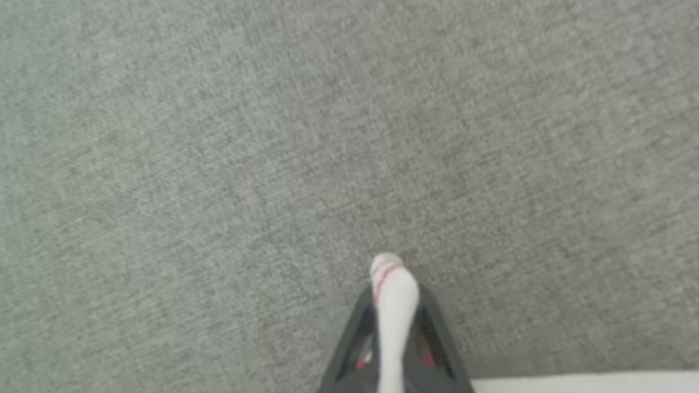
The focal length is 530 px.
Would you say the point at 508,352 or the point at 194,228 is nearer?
the point at 508,352

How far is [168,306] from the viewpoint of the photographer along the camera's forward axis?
0.11m

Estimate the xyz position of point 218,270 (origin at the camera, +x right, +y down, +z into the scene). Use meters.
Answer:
(-0.028, 0.016, 0.114)

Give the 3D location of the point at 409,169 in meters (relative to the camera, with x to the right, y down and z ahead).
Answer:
(0.012, -0.005, 0.109)

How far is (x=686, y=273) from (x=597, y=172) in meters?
0.03

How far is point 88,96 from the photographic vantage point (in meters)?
0.13

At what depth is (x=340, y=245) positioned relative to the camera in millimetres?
110

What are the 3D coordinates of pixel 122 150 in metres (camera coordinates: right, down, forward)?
(-0.053, -0.010, 0.127)

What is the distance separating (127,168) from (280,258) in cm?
4.3

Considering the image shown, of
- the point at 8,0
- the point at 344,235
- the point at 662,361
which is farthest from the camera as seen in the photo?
the point at 8,0

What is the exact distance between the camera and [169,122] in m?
0.13

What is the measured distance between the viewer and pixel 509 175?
102 mm

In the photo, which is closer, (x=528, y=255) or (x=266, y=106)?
(x=528, y=255)

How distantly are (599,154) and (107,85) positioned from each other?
112 millimetres

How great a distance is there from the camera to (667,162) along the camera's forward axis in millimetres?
95

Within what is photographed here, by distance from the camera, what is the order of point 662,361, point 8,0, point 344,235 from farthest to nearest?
1. point 8,0
2. point 344,235
3. point 662,361

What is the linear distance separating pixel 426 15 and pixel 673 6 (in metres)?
0.05

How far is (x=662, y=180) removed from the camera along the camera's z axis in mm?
94

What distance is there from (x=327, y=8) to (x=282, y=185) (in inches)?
1.62

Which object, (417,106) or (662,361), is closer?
(662,361)

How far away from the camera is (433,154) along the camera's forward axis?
0.353 feet

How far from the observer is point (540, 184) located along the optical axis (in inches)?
3.95
